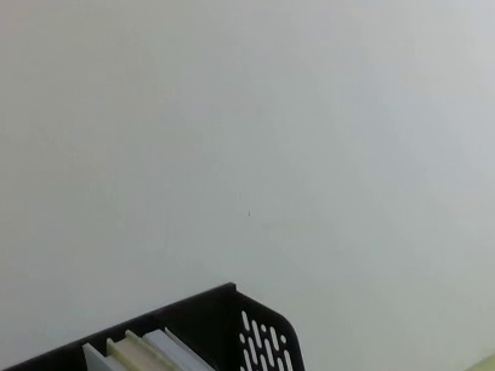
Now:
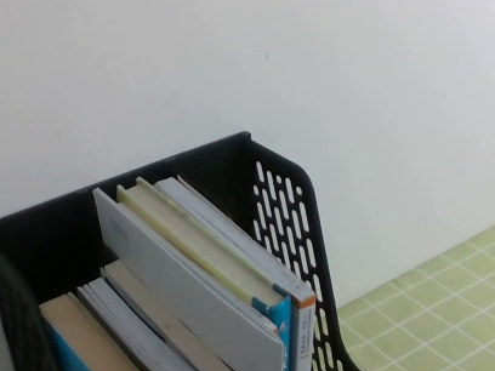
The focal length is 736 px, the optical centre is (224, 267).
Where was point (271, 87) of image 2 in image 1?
[253, 241]
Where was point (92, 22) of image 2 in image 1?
[85, 191]
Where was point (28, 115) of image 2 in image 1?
[22, 277]
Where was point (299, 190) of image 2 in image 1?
[283, 339]
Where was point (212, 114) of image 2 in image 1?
[198, 268]
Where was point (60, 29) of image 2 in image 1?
[54, 199]
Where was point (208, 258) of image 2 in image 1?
out of view
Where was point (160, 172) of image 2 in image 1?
[148, 325]
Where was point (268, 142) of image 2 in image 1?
[252, 291]
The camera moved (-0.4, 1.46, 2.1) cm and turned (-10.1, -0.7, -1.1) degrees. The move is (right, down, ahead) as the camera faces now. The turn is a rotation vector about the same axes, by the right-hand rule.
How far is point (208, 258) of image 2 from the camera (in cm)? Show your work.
Same point in image 1: out of view, so can't triangulate
Depth by eye: about 49.0 cm
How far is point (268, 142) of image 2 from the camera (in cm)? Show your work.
Same point in image 1: (252, 291)
Lens distortion: small
Without the rotation = (252, 291) rotated by (10.1, 0.7, 1.1) degrees = (262, 161)
Parallax in y = 161 - 142 = 19 px
Pixels from centre = 161 - 267 = -106 px
Depth = (focal length * move down - pixels from centre * move ahead) / parallax = (736 * 1.46 - (-106) * 2.1) / 19 = (1074.56 - (-222.6)) / 19 = 1297.16 / 19 = 68.3 cm
